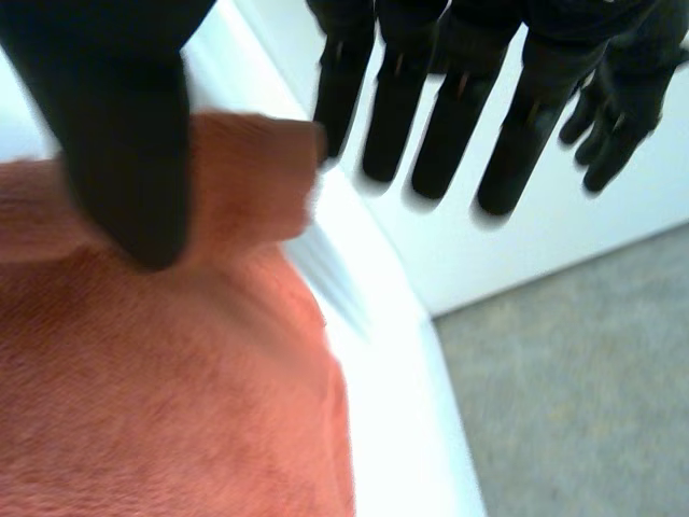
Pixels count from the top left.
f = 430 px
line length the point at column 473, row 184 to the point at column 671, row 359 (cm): 38.7
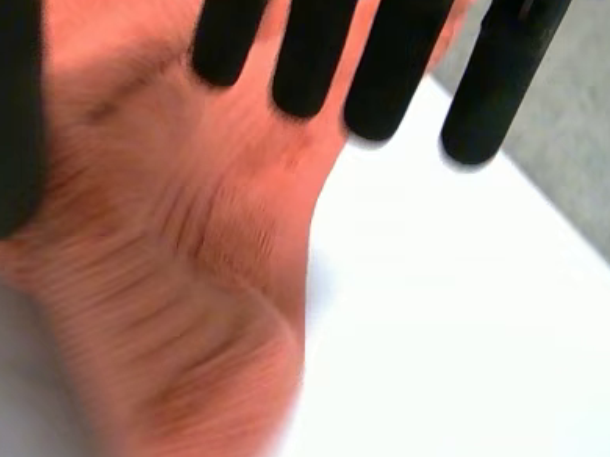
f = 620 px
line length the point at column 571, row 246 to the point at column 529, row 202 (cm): 4.8
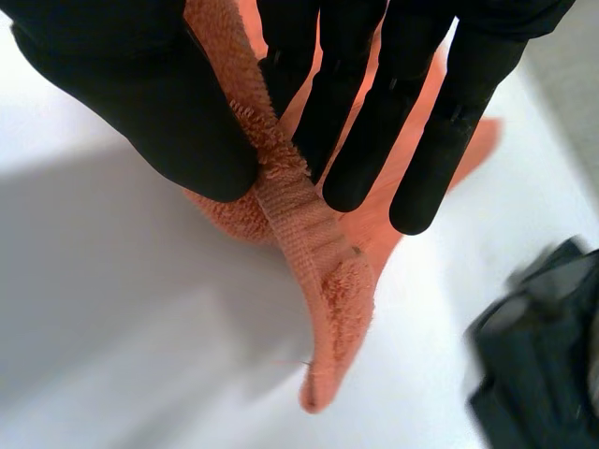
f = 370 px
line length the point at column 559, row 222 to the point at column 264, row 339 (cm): 42.2
